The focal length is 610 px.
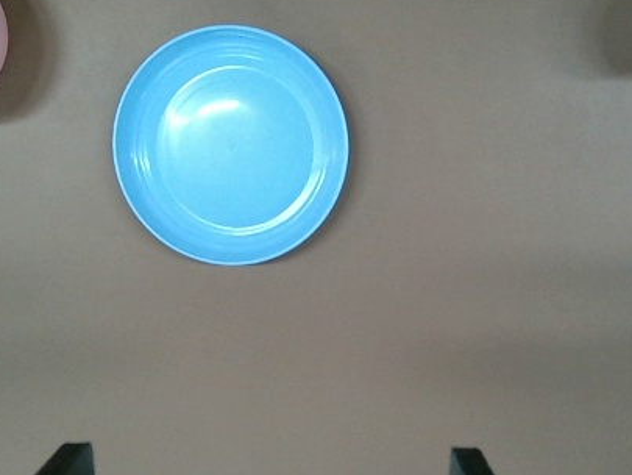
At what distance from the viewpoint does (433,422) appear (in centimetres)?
55.2

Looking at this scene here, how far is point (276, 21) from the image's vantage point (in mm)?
510

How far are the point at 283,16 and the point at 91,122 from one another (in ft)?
0.629

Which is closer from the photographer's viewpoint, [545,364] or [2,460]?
[545,364]

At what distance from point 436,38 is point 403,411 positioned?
330 millimetres

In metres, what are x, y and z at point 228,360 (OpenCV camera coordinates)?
(-0.080, 0.113, 0.555)

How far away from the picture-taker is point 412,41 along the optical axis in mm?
506

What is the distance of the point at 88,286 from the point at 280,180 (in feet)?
0.667

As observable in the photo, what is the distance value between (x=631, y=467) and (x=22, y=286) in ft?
1.920

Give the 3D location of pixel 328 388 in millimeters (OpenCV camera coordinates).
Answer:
(11, 138, 553)

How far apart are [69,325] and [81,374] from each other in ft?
0.157

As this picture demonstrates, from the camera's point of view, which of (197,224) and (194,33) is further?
(197,224)

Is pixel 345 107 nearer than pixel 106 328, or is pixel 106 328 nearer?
pixel 345 107

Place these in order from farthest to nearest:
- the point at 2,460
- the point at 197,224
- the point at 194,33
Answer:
1. the point at 2,460
2. the point at 197,224
3. the point at 194,33

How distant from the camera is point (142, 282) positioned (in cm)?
54.9

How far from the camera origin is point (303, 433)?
0.561 meters

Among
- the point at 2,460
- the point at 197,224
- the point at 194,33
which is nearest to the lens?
the point at 194,33

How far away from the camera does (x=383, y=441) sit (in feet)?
1.830

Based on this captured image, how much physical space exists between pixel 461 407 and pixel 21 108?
0.477 meters

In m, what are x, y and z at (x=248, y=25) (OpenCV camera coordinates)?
(-0.057, -0.179, 0.512)

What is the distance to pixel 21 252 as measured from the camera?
0.551 metres

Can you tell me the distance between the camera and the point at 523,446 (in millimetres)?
551

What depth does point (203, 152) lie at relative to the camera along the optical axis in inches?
20.63
